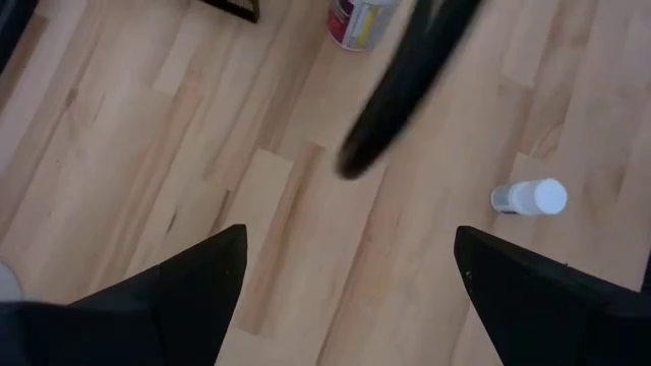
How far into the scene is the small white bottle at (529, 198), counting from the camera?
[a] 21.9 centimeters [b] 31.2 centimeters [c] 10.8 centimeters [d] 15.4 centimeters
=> b
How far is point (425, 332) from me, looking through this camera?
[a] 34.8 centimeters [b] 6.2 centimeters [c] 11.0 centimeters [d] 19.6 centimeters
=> a
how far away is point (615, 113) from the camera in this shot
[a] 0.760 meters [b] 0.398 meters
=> b
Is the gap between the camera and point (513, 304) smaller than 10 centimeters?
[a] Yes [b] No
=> a
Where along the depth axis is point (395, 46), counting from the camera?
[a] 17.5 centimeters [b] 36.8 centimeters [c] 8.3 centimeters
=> b
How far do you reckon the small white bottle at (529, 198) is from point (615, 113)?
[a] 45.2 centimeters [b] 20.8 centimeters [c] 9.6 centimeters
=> b
